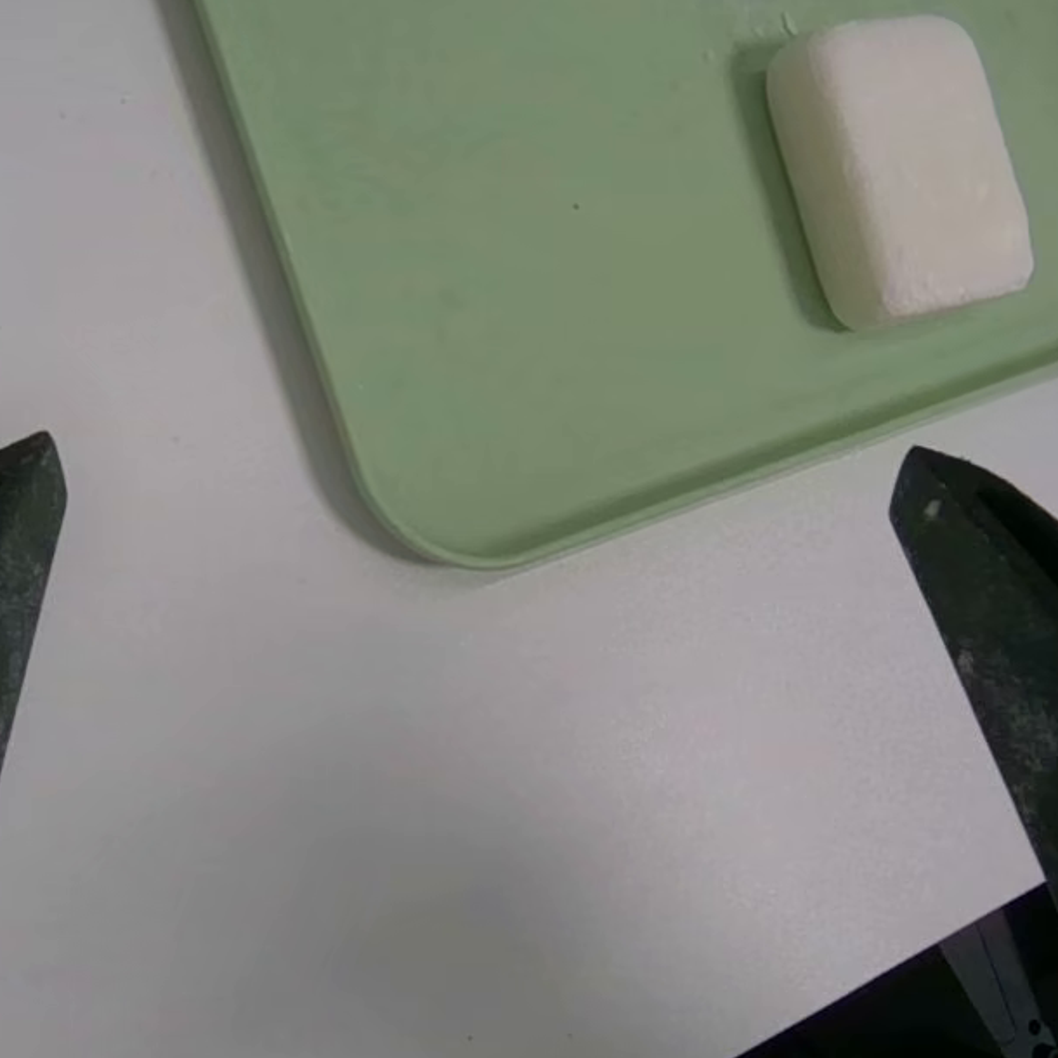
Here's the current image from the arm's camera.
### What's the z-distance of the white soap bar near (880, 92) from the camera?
Approximately 30.8cm.

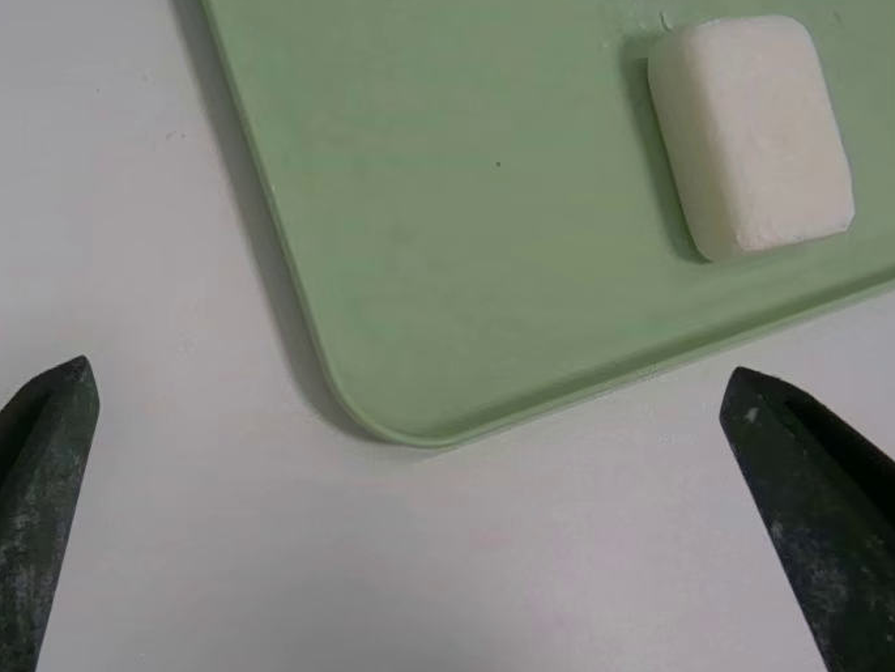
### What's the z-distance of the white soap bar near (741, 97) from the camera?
Approximately 29.6cm.

